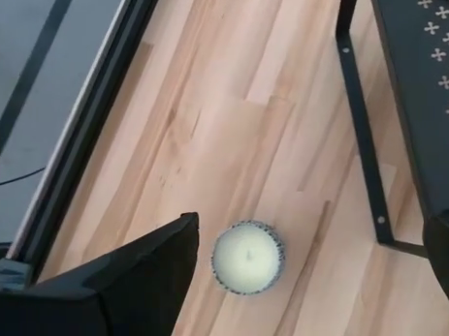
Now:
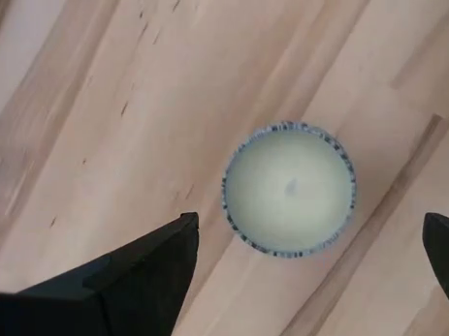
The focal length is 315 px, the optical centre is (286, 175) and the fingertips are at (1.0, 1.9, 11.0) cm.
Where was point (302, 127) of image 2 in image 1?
[249, 223]
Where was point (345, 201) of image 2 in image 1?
[275, 257]
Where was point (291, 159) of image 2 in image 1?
[246, 240]
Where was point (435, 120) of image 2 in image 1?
[327, 203]
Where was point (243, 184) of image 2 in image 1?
[224, 258]
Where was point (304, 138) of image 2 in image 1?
[250, 228]
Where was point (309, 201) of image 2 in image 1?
[258, 261]
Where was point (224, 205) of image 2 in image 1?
[213, 271]
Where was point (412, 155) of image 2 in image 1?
[319, 225]
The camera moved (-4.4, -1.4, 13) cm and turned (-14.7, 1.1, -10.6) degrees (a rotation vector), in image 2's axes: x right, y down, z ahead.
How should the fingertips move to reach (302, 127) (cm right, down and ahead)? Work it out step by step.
Same point in image 1: (249, 223)
Lens distortion: small
Without the rotation = (249, 223) rotated by (14.7, -1.1, 10.6) degrees = (242, 134)
Shift in x = 242 - 302 = -60 px
Pixels from centre = 242 - 286 = -44 px
Depth = (focal length · move right - pixels from centre · move ahead) / shift = (315 · (-4.4) - (-44) · 13) / (-60) = (-1386 - (-572)) / (-60) = -814 / (-60) = 13.6 cm
Right of the camera = (x - centre x) · depth / focal length = (302 - 286) · 13.6 / 315 = 0.7 cm
Down from the camera = (y - centre y) · depth / focal length = (127 - 175) · 13.6 / 315 = -2.1 cm
From the fingertips = (right, down, depth) - fingertips = (0.7, -2.1, 13.6) - (1.0, 1.9, 11.0) = (-0.3, -4.0, 2.6) cm
Would the fingertips close on that exact spot? no
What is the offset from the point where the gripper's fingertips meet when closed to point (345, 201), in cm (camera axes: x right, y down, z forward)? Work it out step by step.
Same point in image 1: (275, 257)
Lens distortion: small
Without the rotation = (275, 257) rotated by (14.7, -1.1, 10.6) degrees = (262, 171)
Shift in x = 262 - 345 = -83 px
Pixels from centre = 262 - 286 = -24 px
Depth = (focal length · move right - pixels from centre · move ahead) / shift = (315 · (-4.4) - (-24) · 13) / (-83) = (-1386 - (-312)) / (-83) = -1074 / (-83) = 12.9 cm
Right of the camera = (x - centre x) · depth / focal length = (345 - 286) · 12.9 / 315 = 2.4 cm
Down from the camera = (y - centre y) · depth / focal length = (201 - 175) · 12.9 / 315 = 1.1 cm
From the fingertips = (right, down, depth) - fingertips = (2.4, 1.1, 12.9) - (1.0, 1.9, 11.0) = (1.4, -0.8, 1.9) cm
Would the fingertips close on that exact spot? no
